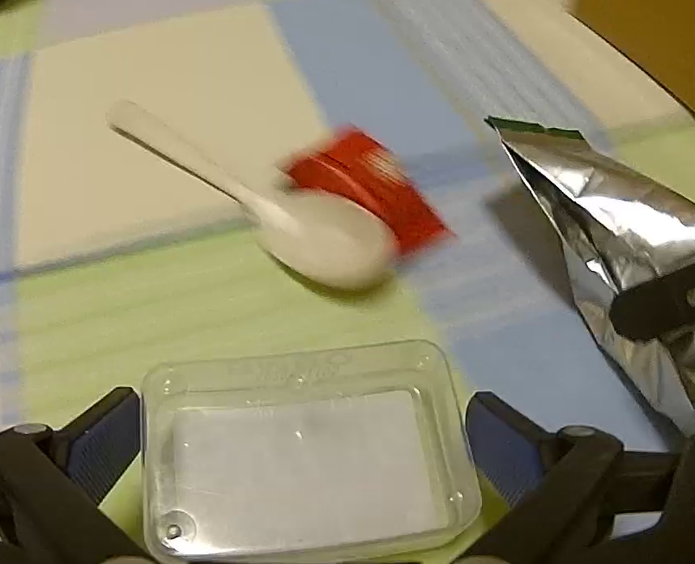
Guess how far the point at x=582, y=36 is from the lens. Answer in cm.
35.6 centimeters.
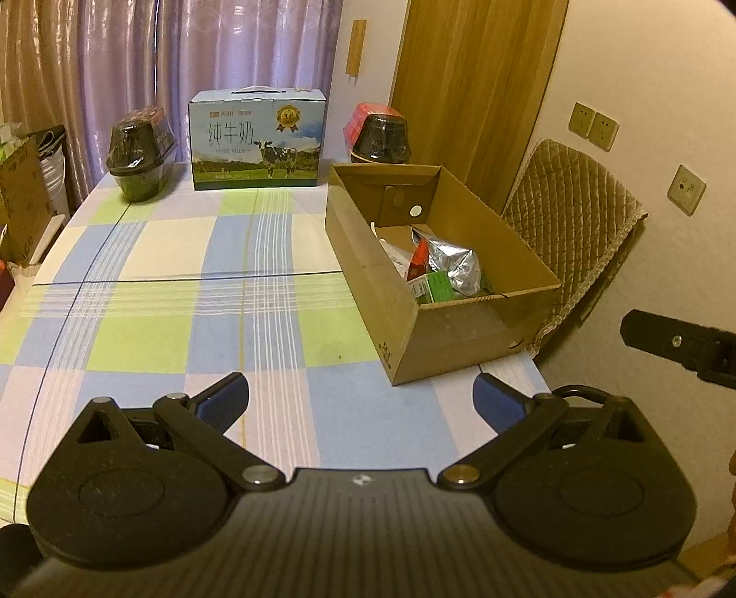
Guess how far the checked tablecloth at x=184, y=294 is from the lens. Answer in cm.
45.1 centimeters.
